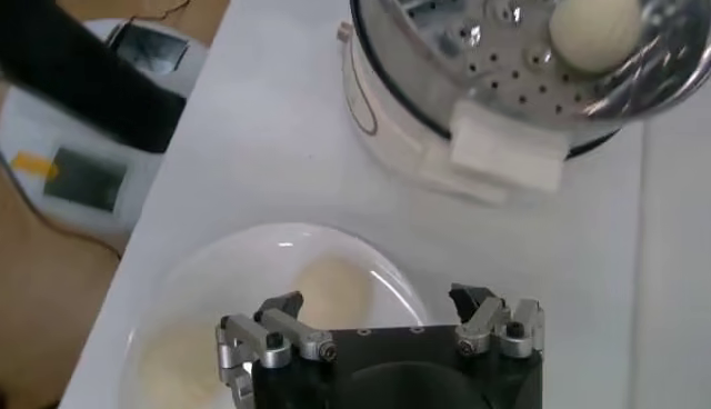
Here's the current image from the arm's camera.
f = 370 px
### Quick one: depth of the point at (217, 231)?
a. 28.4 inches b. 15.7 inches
b

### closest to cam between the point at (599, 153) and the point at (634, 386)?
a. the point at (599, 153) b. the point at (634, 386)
b

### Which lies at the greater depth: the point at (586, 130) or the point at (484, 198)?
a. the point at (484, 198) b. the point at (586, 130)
a

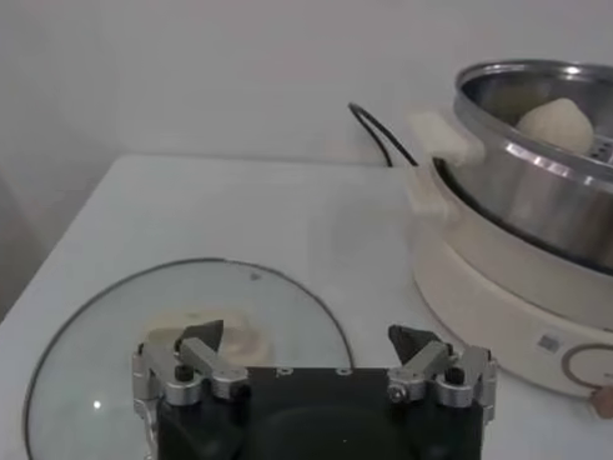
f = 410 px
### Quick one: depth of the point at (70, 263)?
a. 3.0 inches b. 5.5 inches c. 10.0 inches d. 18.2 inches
d

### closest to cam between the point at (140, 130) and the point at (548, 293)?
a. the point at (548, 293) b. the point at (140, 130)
a

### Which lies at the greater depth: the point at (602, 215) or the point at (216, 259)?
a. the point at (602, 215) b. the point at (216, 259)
b

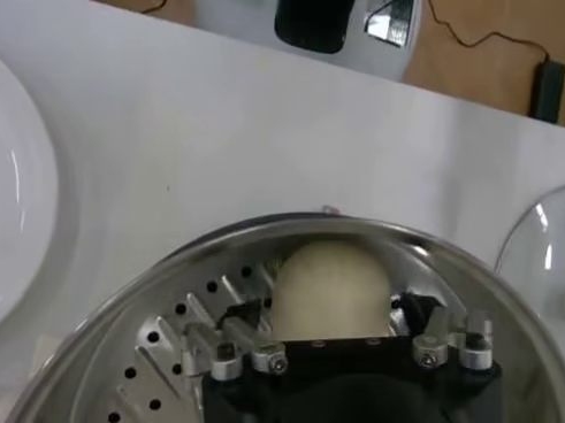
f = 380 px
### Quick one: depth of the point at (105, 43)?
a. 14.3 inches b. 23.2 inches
a

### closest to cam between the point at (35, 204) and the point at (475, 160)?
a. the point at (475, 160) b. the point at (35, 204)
b

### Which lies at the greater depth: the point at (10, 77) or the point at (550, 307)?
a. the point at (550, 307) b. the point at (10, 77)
a

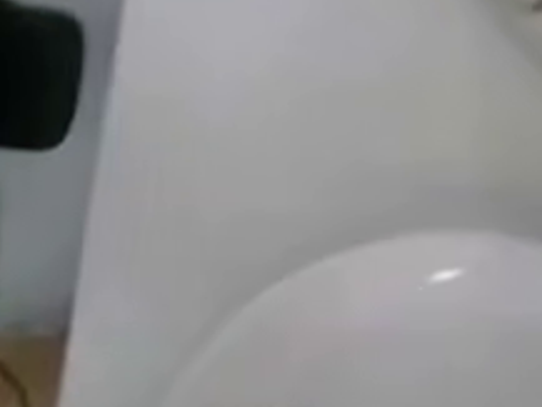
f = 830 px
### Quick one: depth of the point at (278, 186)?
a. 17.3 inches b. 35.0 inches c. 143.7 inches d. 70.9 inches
a

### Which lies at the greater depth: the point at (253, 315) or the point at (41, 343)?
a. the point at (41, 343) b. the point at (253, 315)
a

